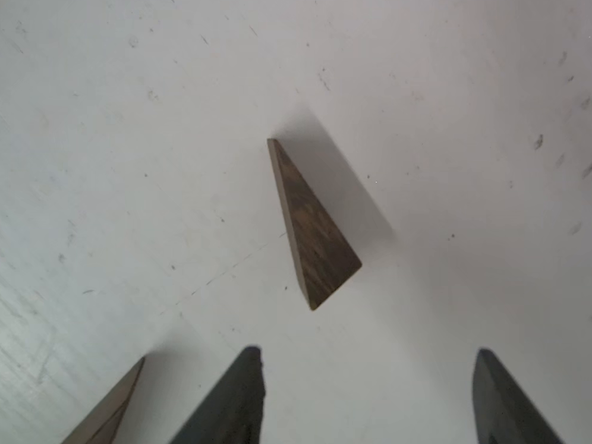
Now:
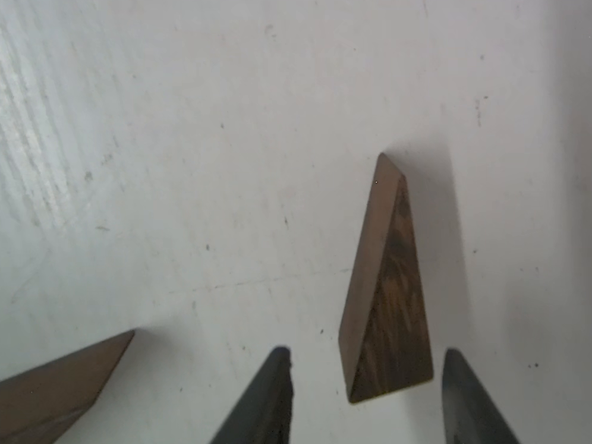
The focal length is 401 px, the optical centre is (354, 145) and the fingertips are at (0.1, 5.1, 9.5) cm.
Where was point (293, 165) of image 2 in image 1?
[210, 178]
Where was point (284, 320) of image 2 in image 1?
[254, 293]
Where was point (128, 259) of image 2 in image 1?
[117, 305]
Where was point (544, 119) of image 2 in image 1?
[371, 64]
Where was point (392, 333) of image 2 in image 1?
[317, 246]
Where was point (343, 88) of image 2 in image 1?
[221, 108]
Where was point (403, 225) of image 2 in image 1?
[290, 171]
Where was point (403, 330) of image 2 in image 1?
[323, 240]
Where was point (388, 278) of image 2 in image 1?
[296, 210]
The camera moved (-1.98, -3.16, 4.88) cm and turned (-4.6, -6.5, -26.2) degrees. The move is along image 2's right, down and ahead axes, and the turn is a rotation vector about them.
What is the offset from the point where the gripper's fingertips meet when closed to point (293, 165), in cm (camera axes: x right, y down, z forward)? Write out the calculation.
Match in image 1: (210, 178)
Lens distortion: small
Without the rotation = (210, 178) rotated by (4.6, 6.5, 26.2) degrees = (265, 91)
Disparity in y = 91 - 165 = -74 px
Pixels from centre = 91 - 145 = -54 px
Depth = (focal length * move down - pixels from centre * move ahead) / disparity = (401 * (-3.16) - (-54) * 4.88) / (-74) = (-1267.16 - (-263.52)) / (-74) = -1003.64 / (-74) = 13.6 cm
Right of the camera = (x - centre x) * depth / focal length = (293 - 354) * 13.6 / 401 = -2.1 cm
Down from the camera = (y - centre y) * depth / focal length = (165 - 145) * 13.6 / 401 = 0.7 cm
From the fingertips = (right, down, depth) - fingertips = (-2.1, 0.7, 13.6) - (0.1, 5.1, 9.5) = (-2.2, -4.4, 4.1) cm
Between the fingers? no
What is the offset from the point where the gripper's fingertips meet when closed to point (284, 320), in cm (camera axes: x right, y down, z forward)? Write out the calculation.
Match in image 1: (254, 293)
Lens distortion: small
Without the rotation = (254, 293) rotated by (4.6, 6.5, 26.2) degrees = (256, 209)
Disparity in y = 209 - 320 = -111 px
Pixels from centre = 209 - 145 = 64 px
Depth = (focal length * move down - pixels from centre * move ahead) / disparity = (401 * (-3.16) - 64 * 4.88) / (-111) = (-1267.16 - 312.32) / (-111) = -1579.48 / (-111) = 14.2 cm
Right of the camera ≈ -2.5 cm
Down from the camera ≈ 5.8 cm
From the fingertips = (right, down, depth) - fingertips = (-2.5, 5.8, 14.2) - (0.1, 5.1, 9.5) = (-2.6, 0.7, 4.7) cm
Between the fingers? no
